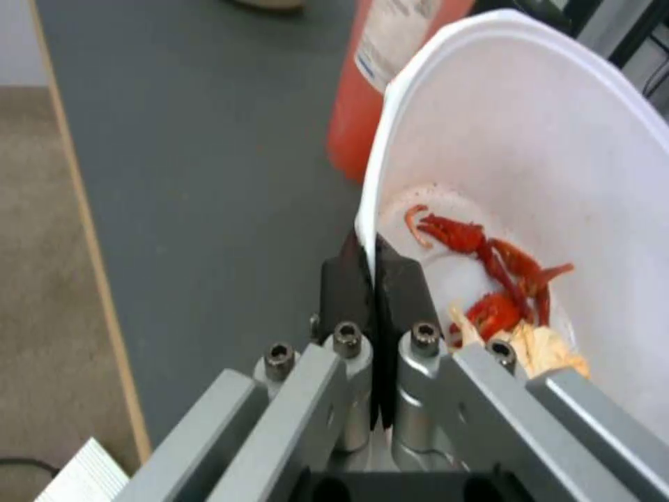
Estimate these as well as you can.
From the camera's point of view, is the point at (600, 164) or the point at (109, 65) farther away? Reply in plain English.
Looking at the point at (109, 65) and the point at (600, 164), the one further back is the point at (109, 65).
Would you say the point at (118, 399) is behind the point at (422, 180), depth-wise, from the camera's view? (Y/N)
Y.
Answer this for the image: the point at (318, 141) closer to the camera than the point at (543, 141)? (Y/N)
N.
Depth estimate for the point at (226, 325), please. Reply in plain English.
The estimated depth of the point at (226, 325) from the camera is 7.7 in.
What is the distance between the point at (109, 65) and the point at (600, 164), measured point to point? Reply in plain English.
From the point at (109, 65) to the point at (600, 164) it is 13.2 in.
